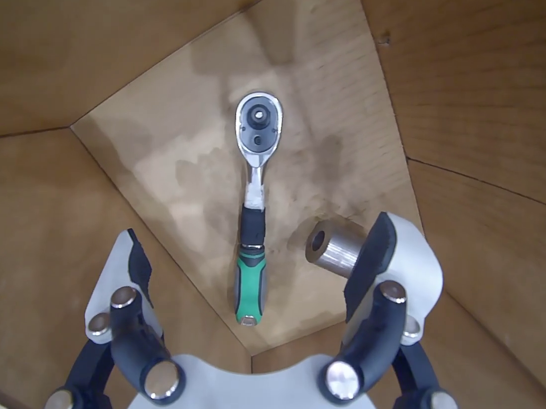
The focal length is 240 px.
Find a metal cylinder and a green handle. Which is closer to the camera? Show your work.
Metal cylinder: pixel (333, 248), depth ~ 19.4 cm
Green handle: pixel (251, 260), depth ~ 22.0 cm
Depths: 19.4 < 22.0
Closer to the camera: metal cylinder
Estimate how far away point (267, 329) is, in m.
0.281
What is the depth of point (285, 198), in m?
0.221
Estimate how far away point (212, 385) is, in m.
0.066
